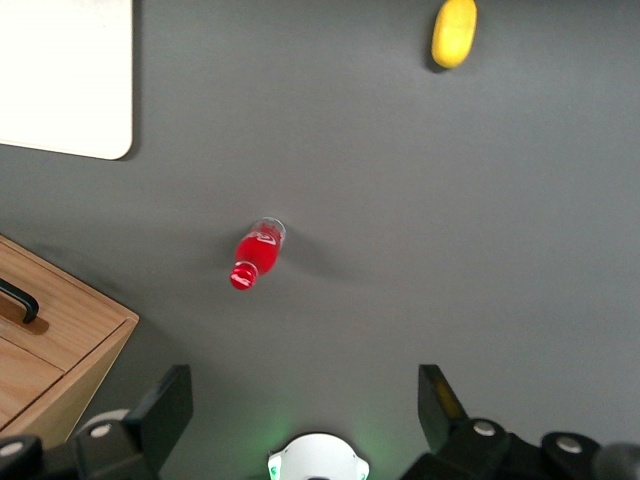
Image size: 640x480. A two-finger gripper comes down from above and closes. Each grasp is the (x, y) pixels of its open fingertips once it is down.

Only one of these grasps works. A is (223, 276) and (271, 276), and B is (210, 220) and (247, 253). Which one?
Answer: A

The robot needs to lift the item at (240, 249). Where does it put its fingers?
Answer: [[225, 251], [270, 283]]

